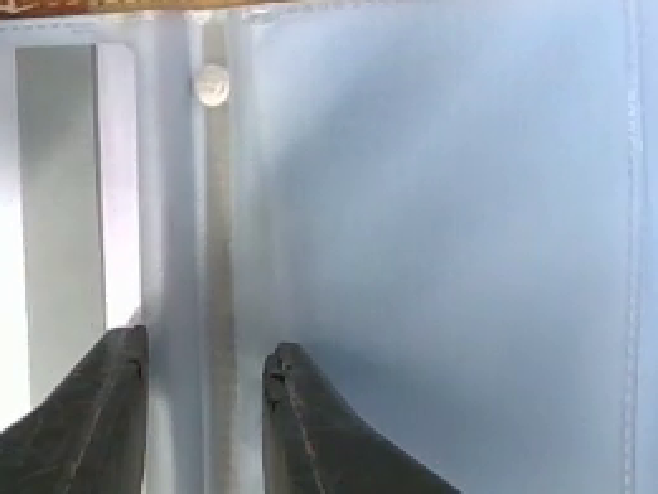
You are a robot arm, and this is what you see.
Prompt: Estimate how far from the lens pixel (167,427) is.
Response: I'd estimate 15.0 cm.

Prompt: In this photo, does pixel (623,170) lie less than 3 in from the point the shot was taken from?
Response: Nope

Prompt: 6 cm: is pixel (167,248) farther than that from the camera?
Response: Yep

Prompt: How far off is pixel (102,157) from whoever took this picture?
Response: 14.7 cm, roughly.

